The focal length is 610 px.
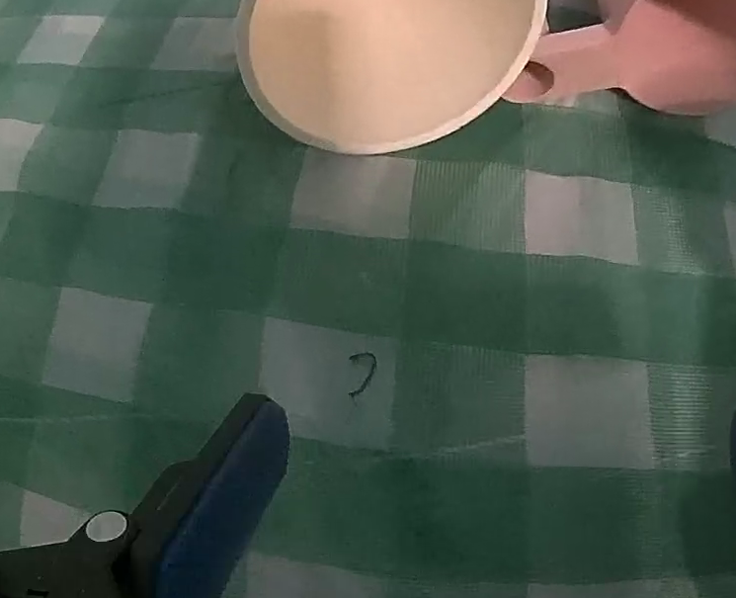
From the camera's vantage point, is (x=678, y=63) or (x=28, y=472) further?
(x=678, y=63)

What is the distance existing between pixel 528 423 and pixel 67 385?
0.424 feet

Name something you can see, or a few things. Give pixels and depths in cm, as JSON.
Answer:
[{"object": "pink mug", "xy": [698, 1], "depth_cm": 18.7}, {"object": "red paper cup", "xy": [382, 11], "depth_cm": 19.5}, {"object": "green-and-white checked cloth", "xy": [412, 278], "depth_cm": 17.0}]

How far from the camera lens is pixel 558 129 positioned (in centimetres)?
19.1

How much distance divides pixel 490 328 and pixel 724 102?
129 mm

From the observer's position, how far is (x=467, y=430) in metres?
0.153

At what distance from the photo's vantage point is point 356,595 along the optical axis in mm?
137

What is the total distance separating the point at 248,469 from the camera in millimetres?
100

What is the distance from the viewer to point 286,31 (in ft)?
0.561

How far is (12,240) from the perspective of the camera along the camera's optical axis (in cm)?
18.0

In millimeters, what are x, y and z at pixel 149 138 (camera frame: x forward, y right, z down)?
(194, -77, -51)

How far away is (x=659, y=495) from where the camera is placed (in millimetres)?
142

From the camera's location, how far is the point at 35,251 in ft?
0.585

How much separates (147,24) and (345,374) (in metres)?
0.164

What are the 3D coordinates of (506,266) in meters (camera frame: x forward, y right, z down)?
(0.171, 0.039, -0.009)

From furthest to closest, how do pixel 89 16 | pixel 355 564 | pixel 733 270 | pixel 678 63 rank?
pixel 89 16
pixel 678 63
pixel 733 270
pixel 355 564

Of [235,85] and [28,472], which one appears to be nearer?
[28,472]

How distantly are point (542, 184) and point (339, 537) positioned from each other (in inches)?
4.73
